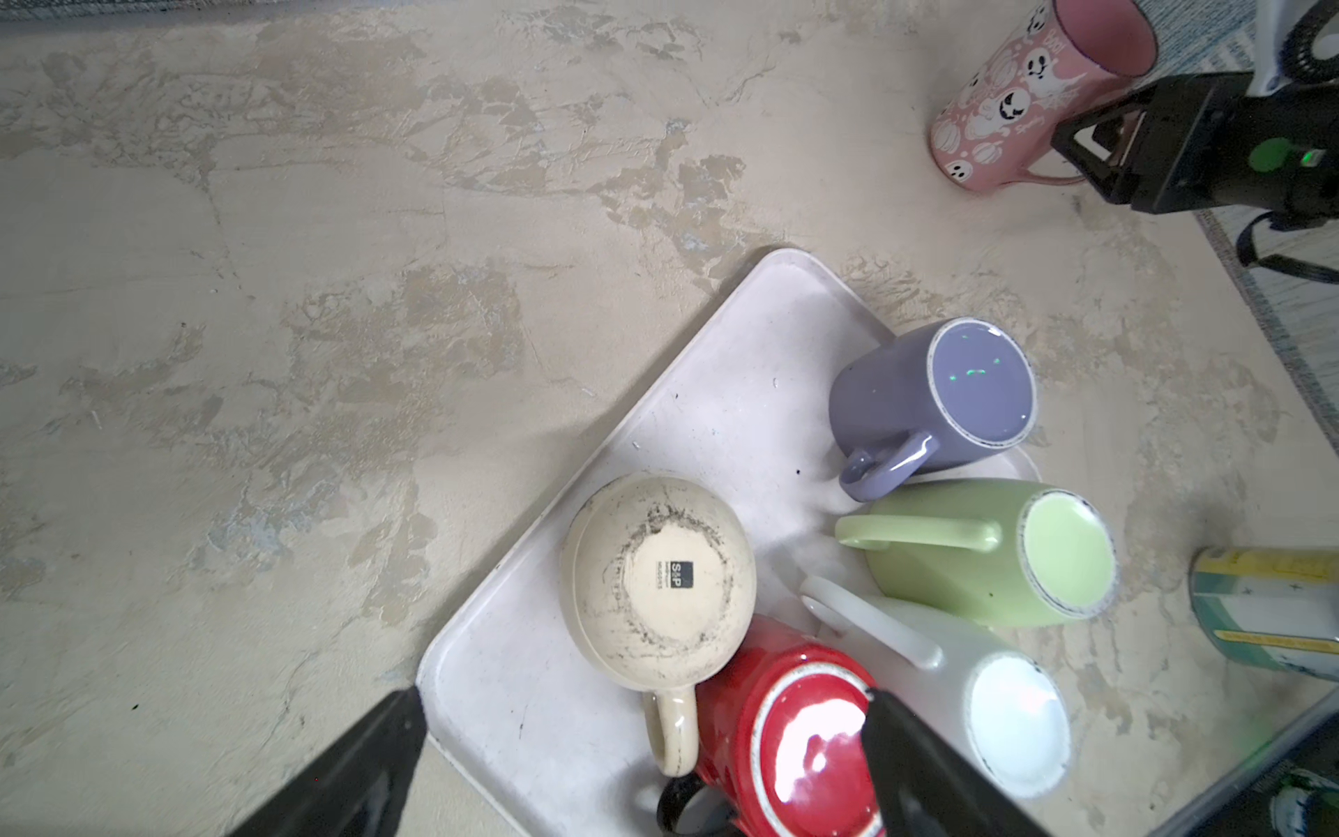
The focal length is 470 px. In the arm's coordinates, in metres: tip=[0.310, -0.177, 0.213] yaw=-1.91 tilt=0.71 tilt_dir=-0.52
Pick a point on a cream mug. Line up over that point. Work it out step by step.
Cream mug: at (659, 581)
Going straight down, the gripper lands at: (596, 592)
Offset right in the picture ≈ 0.027 m
Offset up in the picture ≈ 0.004 m
Picture right, in the arm's axes = (cos(yaw), sin(yaw)) = (cos(-1.91), sin(-1.91)) = (-0.333, -0.943)
Picture up, in the arm's axes = (-sin(yaw), cos(yaw)) = (0.943, -0.333)
Move = offset right · picture right + offset up · picture up = 0.027 · (-0.333, -0.943) + 0.004 · (0.943, -0.333) = (-0.005, -0.027) m
Target = tip + move = (0.310, -0.177) + (-0.005, -0.027) = (0.305, -0.204) m
Distance to move = √((-0.005)² + (-0.027)²) = 0.027 m
Lined up to begin with (within 0.02 m)? 0.027 ≥ 0.02, so no
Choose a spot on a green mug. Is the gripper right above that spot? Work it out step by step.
Green mug: at (1049, 558)
Going straight down, the gripper lands at: (596, 592)
Offset right in the picture ≈ 0.219 m
Offset up in the picture ≈ 0.010 m
Picture right, in the arm's axes = (cos(yaw), sin(yaw)) = (cos(-1.91), sin(-1.91)) = (-0.333, -0.943)
Picture up, in the arm's axes = (-sin(yaw), cos(yaw)) = (0.943, -0.333)
Move = offset right · picture right + offset up · picture up = 0.219 · (-0.333, -0.943) + 0.010 · (0.943, -0.333) = (-0.063, -0.210) m
Target = tip + move = (0.310, -0.177) + (-0.063, -0.210) = (0.247, -0.387) m
Distance to move = √((-0.063)² + (-0.210)²) = 0.219 m
Lined up (within 0.02 m)? 0.219 ≥ 0.02, so no
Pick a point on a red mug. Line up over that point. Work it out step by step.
Red mug: at (798, 747)
Going straight down, the gripper lands at: (596, 592)
Offset right in the picture ≈ 0.088 m
Offset up in the picture ≈ -0.061 m
Picture right, in the arm's axes = (cos(yaw), sin(yaw)) = (cos(-1.91), sin(-1.91)) = (-0.333, -0.943)
Picture up, in the arm's axes = (-sin(yaw), cos(yaw)) = (0.943, -0.333)
Move = offset right · picture right + offset up · picture up = 0.088 · (-0.333, -0.943) + (-0.061) · (0.943, -0.333) = (-0.087, -0.063) m
Target = tip + move = (0.310, -0.177) + (-0.087, -0.063) = (0.223, -0.240) m
Distance to move = √((-0.087)² + (-0.063)²) = 0.107 m
Lined up to begin with (within 0.02 m)? 0.107 ≥ 0.02, so no
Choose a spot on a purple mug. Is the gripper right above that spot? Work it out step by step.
Purple mug: at (941, 392)
Going straight down, the gripper lands at: (596, 592)
Offset right in the picture ≈ 0.190 m
Offset up in the picture ≈ 0.093 m
Picture right, in the arm's axes = (cos(yaw), sin(yaw)) = (cos(-1.91), sin(-1.91)) = (-0.333, -0.943)
Picture up, in the arm's axes = (-sin(yaw), cos(yaw)) = (0.943, -0.333)
Move = offset right · picture right + offset up · picture up = 0.190 · (-0.333, -0.943) + 0.093 · (0.943, -0.333) = (0.024, -0.210) m
Target = tip + move = (0.310, -0.177) + (0.024, -0.210) = (0.334, -0.387) m
Distance to move = √(0.024² + (-0.210)²) = 0.211 m
Lined up (within 0.02 m)? 0.211 ≥ 0.02, so no
